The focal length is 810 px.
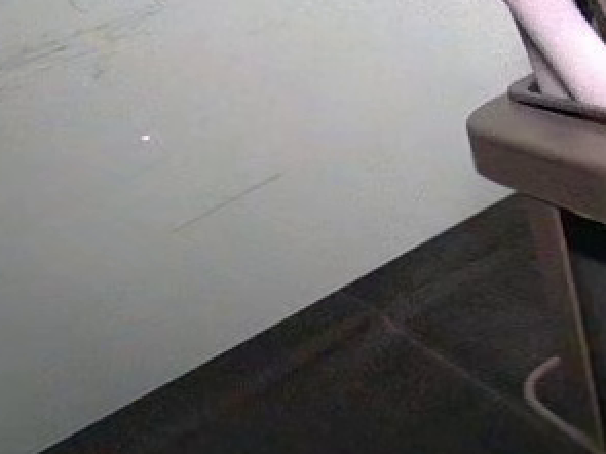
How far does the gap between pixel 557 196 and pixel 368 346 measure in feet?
0.844

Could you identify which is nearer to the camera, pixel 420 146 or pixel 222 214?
pixel 222 214

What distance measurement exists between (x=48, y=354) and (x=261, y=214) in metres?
0.235

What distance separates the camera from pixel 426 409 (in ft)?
1.235

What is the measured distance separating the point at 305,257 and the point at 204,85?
0.202 metres

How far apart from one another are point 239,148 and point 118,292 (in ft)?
0.556

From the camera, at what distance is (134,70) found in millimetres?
666

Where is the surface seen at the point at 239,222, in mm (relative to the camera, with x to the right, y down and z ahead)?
(-60, -4, 754)

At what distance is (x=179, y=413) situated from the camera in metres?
0.413

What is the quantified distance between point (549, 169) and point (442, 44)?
2.143 feet

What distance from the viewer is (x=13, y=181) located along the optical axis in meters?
0.643

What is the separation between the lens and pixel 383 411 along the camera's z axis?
38.0 centimetres

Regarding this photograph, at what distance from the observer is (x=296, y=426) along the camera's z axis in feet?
1.259

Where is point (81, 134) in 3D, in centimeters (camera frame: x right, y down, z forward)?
(-18.5, -7.7, 65.9)

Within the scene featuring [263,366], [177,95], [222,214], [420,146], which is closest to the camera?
[263,366]

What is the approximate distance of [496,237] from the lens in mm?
475

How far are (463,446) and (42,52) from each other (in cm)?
45.1

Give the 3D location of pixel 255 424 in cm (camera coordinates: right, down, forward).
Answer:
(-2.3, 9.6, 39.3)

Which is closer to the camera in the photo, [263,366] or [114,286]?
[263,366]

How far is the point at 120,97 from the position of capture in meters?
0.667

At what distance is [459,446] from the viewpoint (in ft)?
1.160

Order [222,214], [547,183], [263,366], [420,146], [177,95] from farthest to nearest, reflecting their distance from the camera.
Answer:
[420,146] → [222,214] → [177,95] → [263,366] → [547,183]

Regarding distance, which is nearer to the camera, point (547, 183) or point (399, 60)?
point (547, 183)
